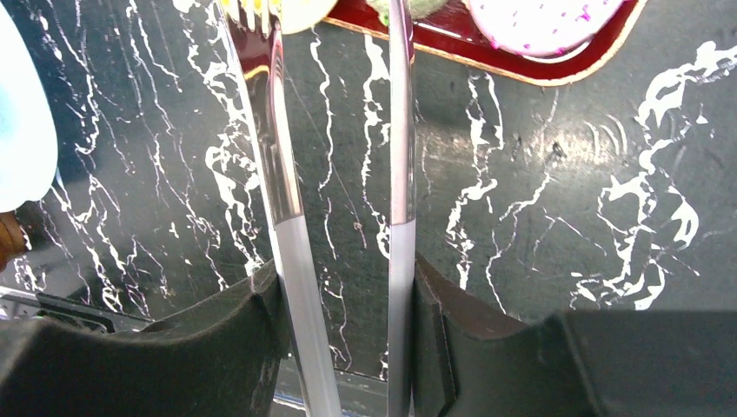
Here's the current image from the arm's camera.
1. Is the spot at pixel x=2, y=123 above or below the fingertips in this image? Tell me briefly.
In the image, the spot at pixel x=2, y=123 is above the fingertips.
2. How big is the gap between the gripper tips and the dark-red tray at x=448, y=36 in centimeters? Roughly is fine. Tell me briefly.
Something like 13 centimetres.
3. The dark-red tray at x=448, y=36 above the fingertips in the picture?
Yes.
